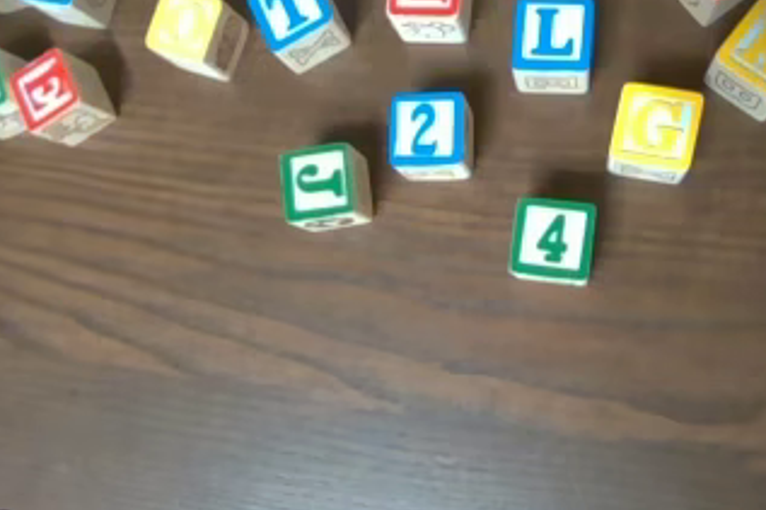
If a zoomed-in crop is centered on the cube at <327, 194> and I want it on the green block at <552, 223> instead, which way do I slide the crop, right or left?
Right
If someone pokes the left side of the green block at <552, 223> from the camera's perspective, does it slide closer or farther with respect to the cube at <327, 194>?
Farther
